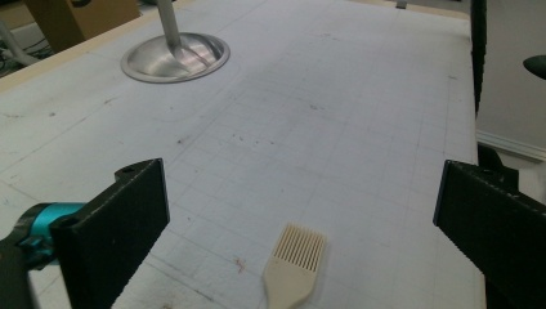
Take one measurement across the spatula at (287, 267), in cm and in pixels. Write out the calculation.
True span ≈ 3.2 cm
Edges: (266, 261), (315, 277)
Apparent span = √((315 − 266)² + (277 − 261)²) = 52 px
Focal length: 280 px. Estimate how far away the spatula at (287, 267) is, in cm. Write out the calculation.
Distance = focal length × true span ÷ apparent span = 280 × 3.2 ÷ 52 = 17.2 cm
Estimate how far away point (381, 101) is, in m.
0.322
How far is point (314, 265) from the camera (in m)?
0.182
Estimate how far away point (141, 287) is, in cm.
17.5
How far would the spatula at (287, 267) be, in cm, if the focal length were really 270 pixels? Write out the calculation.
Distance = focal length × true span ÷ apparent span = 270 × 3.2 ÷ 52 = 16.6 cm
